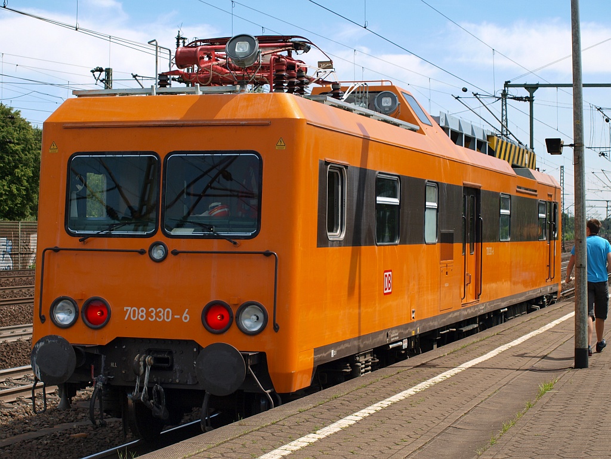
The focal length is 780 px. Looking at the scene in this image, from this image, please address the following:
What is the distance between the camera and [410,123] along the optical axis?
33.5 ft

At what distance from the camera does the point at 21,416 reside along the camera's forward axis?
8750 millimetres

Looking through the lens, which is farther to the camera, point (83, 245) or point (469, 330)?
point (469, 330)

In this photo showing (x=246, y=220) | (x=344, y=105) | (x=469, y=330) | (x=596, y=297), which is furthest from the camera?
(x=469, y=330)

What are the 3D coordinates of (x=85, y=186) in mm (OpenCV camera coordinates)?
(-2023, -392, 7141)

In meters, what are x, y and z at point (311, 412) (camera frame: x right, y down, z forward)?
(0.05, 1.54, 6.54)

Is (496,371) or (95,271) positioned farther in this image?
(496,371)

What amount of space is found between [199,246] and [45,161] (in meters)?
1.75

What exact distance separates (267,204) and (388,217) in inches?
89.3

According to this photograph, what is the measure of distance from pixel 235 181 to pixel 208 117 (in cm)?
63

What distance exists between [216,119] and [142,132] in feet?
2.35

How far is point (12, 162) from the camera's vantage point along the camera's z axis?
143 ft

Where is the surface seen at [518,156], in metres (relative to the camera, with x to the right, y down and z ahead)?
(4.38, -1.50, 16.02)

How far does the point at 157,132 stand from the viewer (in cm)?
699

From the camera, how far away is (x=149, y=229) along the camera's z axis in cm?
692

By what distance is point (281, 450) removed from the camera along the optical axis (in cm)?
536

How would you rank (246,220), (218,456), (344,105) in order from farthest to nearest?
(344,105)
(246,220)
(218,456)

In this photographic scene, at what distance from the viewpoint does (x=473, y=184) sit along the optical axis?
38.7ft

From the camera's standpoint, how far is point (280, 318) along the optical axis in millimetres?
6551

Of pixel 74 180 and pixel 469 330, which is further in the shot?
pixel 469 330

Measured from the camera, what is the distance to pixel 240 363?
6328mm

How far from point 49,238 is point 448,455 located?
13.2ft

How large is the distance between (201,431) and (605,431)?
4.05 metres
